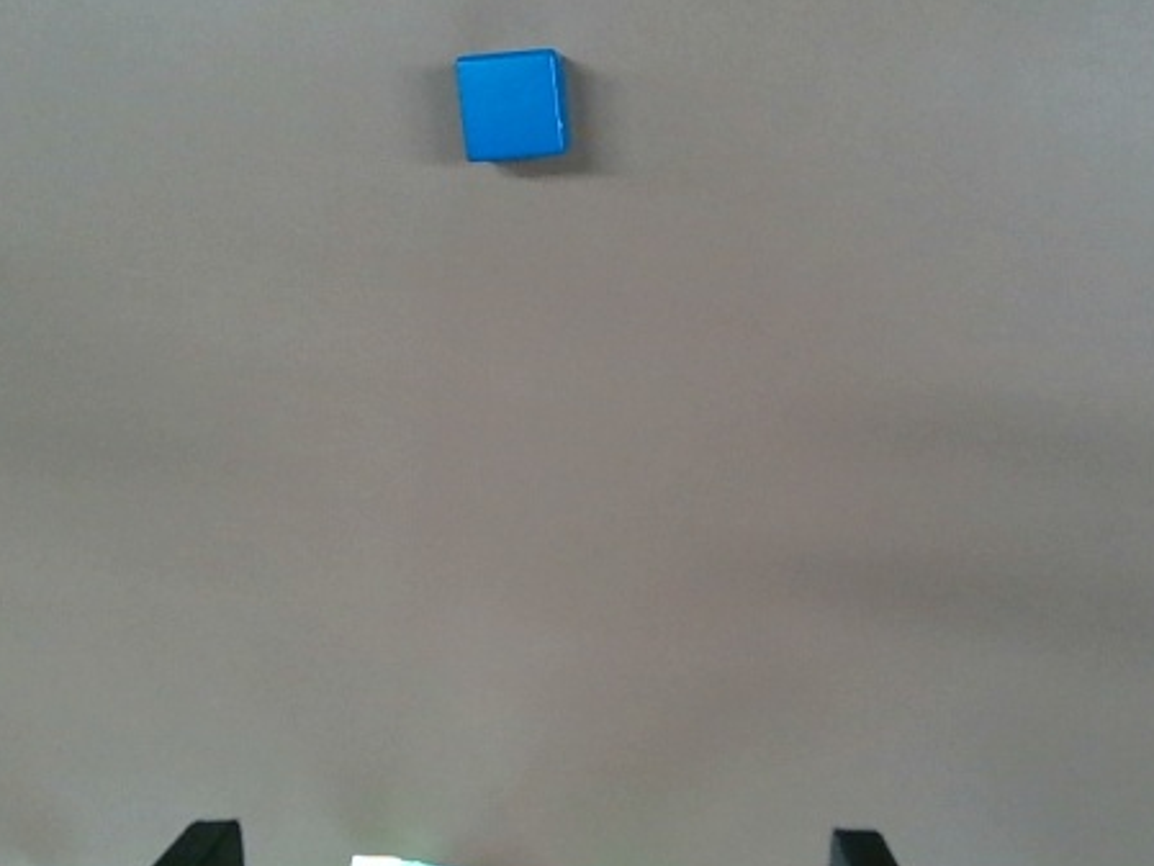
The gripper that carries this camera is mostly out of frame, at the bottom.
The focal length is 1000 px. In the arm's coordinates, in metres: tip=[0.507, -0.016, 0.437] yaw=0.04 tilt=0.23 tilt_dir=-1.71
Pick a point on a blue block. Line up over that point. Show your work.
Blue block: pixel (512, 91)
Spot straight below the gripper: (617, 331)
Error right in the picture ~ -0.049 m
Error up in the picture ~ 0.130 m
Picture right, in the arm's axes = (cos(yaw), sin(yaw)) = (cos(0.04), sin(0.04)) = (0.999, 0.040)
Picture up, in the arm's axes = (-sin(yaw), cos(yaw)) = (-0.040, 0.999)
Move = error right * picture right + error up * picture up = -0.049 * (0.999, 0.040) + 0.130 * (-0.040, 0.999) = (-0.054, 0.128) m
New position = tip + move = (0.507, -0.016) + (-0.054, 0.128) = (0.453, 0.112) m
Distance to move = sqrt((-0.054)**2 + 0.128**2) = 0.139 m
Already lined up (within 0.02 m)? 0.139 >= 0.02, so no
